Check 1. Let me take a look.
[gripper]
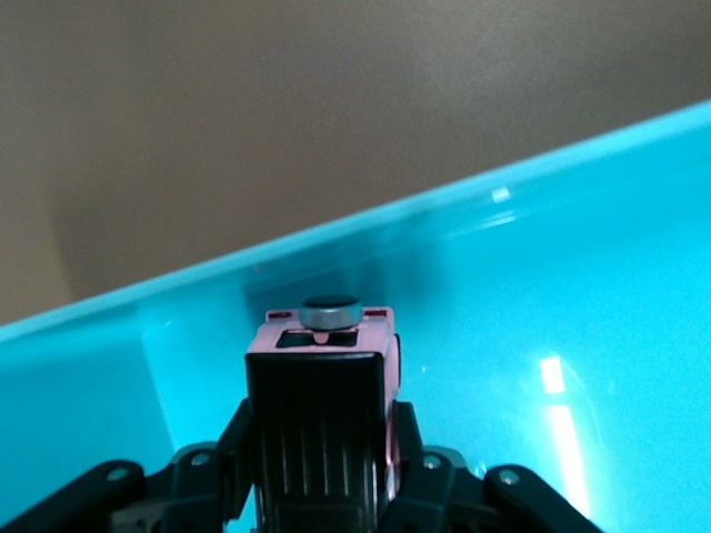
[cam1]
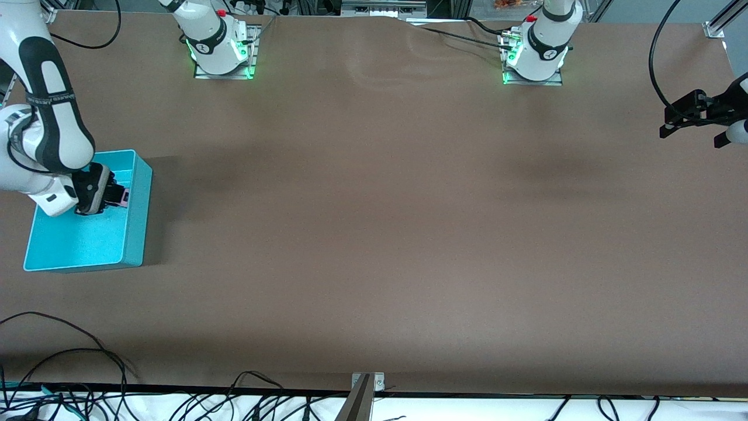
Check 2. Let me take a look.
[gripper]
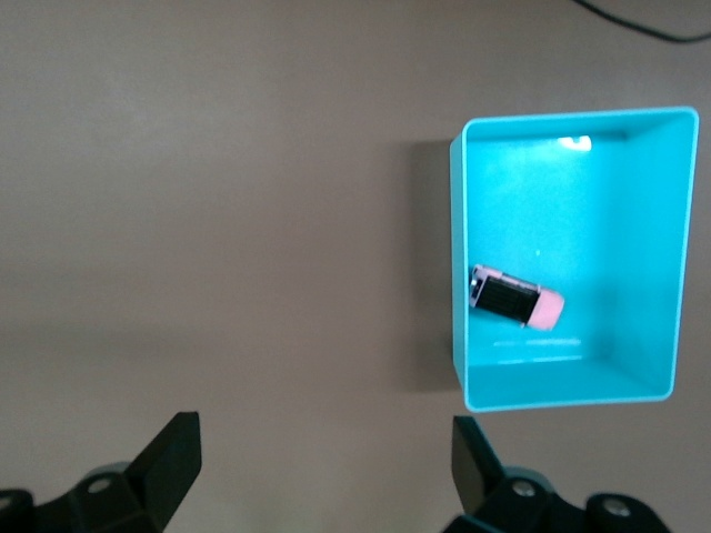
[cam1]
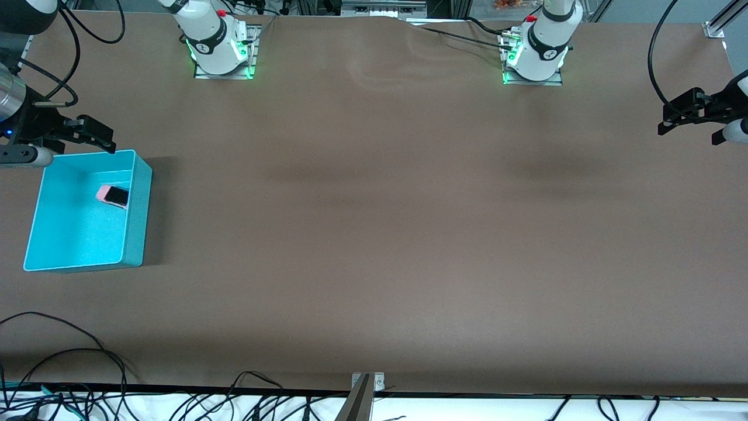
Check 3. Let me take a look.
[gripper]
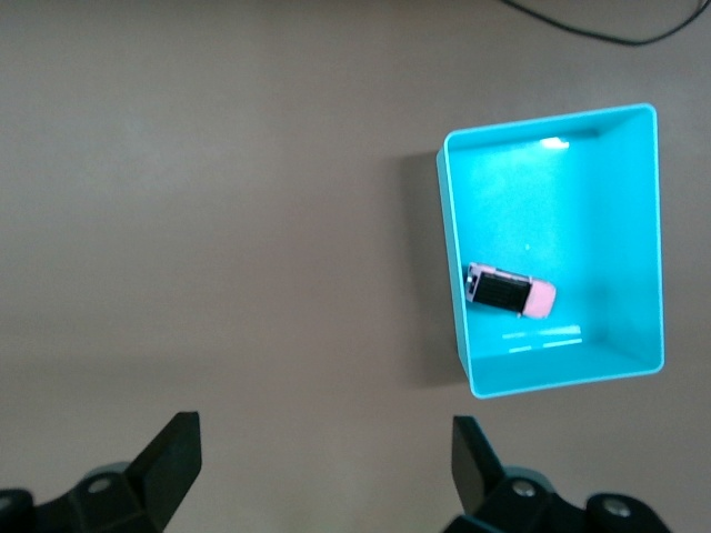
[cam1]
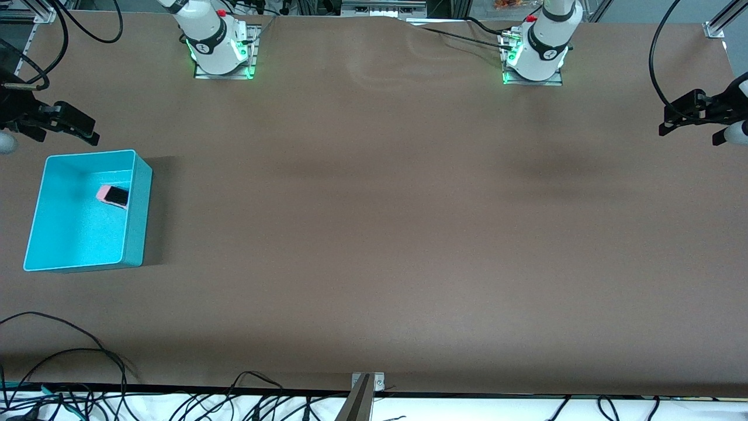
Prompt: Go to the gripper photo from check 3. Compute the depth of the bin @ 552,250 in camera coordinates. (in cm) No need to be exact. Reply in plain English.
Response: The bin @ 552,250 appears at a camera distance of 60cm.

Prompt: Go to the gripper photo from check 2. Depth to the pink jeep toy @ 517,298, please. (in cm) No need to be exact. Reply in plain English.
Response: The pink jeep toy @ 517,298 appears at a camera distance of 51cm.

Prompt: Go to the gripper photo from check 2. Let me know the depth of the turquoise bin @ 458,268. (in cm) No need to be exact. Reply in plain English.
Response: The turquoise bin @ 458,268 is at a depth of 50cm.

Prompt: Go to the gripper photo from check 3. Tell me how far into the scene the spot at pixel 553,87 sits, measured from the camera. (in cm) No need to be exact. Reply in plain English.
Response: The camera's distance to the spot at pixel 553,87 comes out to 57cm.

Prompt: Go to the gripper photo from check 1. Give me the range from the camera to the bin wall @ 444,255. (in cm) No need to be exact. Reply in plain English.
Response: Seen from the camera, the bin wall @ 444,255 lies at a depth of 20cm.

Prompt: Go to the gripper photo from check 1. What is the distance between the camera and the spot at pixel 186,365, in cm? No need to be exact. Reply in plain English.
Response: The z-distance from the camera to the spot at pixel 186,365 is 23cm.

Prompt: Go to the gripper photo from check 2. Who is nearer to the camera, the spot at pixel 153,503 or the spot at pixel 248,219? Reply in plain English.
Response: Between the spot at pixel 248,219 and the spot at pixel 153,503, the nearer to the camera turns out to be the spot at pixel 153,503.

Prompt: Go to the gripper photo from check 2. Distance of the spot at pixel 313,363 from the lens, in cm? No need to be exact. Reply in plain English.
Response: The spot at pixel 313,363 is at a depth of 58cm.

